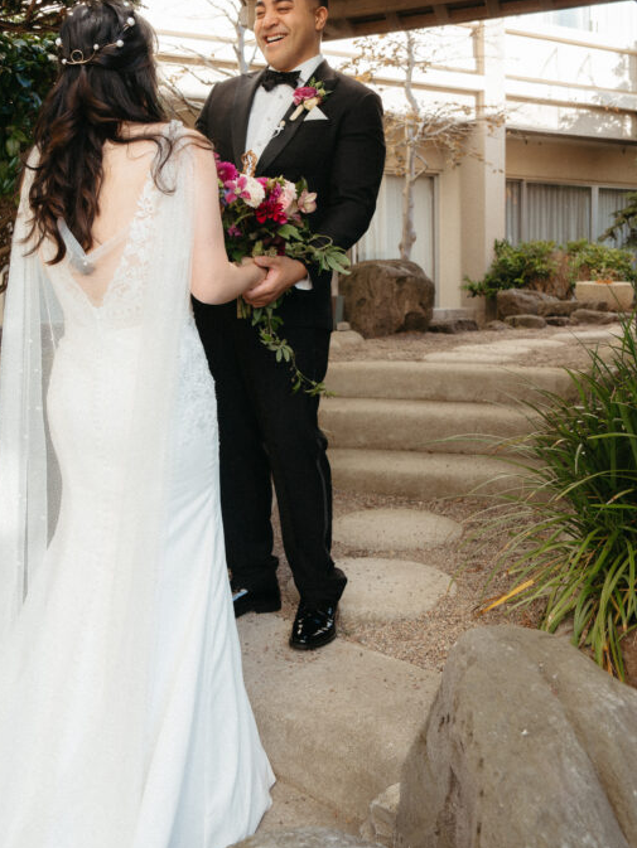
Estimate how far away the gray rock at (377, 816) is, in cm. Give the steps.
Endpoints: (398, 782), (391, 847)
Actual size ≈ 17.3 cm
Size in pixels = √((398 − 391)² + (847 − 782)²) = 65 px
Focal length ≈ 900 px
Depth = focal length × actual size / size in pixels = 900 × 17.3 / 65 = 239.5 cm
